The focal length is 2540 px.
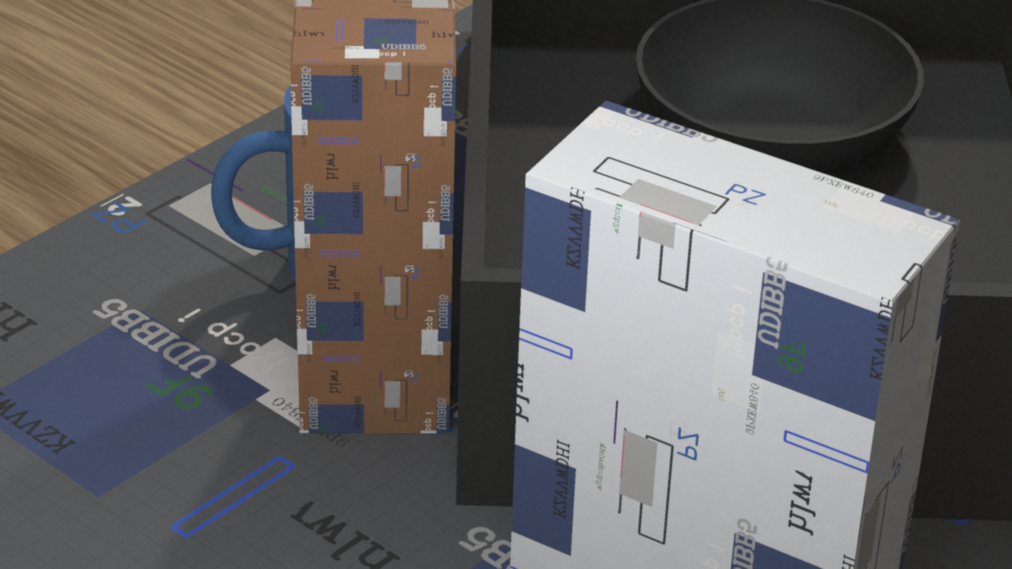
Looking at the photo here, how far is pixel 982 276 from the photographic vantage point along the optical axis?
1237 millimetres

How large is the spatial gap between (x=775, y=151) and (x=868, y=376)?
15.25 inches

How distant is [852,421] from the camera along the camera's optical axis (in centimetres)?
89.4

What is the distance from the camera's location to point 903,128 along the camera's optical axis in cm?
134.2

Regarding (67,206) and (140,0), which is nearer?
(67,206)

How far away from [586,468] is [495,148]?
0.370m

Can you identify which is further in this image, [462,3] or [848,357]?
[462,3]

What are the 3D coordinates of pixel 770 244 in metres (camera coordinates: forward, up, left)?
(0.883, 0.014, -0.092)

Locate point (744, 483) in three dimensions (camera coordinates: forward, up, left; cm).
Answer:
(93.6, -7.3, -8.8)

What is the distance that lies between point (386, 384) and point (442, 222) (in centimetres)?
9.0

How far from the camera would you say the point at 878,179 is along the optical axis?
1.303 metres

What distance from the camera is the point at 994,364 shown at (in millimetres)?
1046

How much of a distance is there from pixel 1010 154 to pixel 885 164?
67 millimetres

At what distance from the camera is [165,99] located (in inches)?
98.40

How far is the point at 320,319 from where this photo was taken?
1.092 m

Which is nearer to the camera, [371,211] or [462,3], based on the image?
[371,211]

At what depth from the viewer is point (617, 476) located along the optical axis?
0.969 metres
